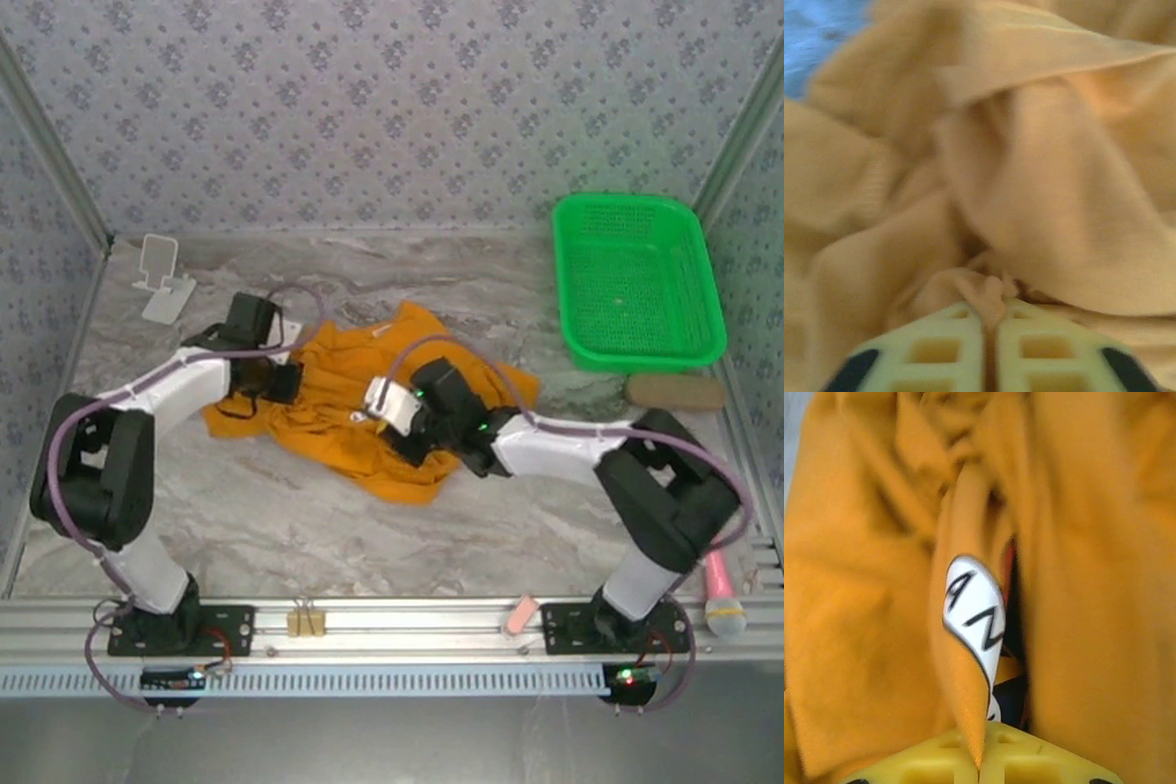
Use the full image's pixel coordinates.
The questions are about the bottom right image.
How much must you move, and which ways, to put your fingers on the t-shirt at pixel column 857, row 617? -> Go 4.6 cm to the left, 1.1 cm up and 5.2 cm forward.
